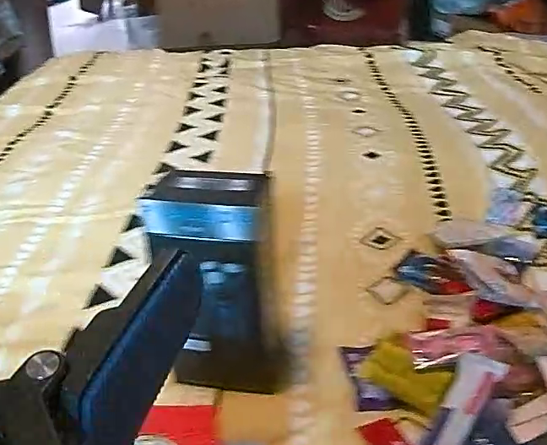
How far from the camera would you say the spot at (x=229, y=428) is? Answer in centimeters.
43.3 centimeters
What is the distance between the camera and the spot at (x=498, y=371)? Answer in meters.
0.408 meters
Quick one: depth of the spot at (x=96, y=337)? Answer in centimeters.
9.3 centimeters
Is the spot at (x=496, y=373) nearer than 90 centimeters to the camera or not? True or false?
true
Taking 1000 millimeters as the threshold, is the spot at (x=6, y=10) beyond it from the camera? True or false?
true
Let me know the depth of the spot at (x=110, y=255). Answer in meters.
0.640 meters
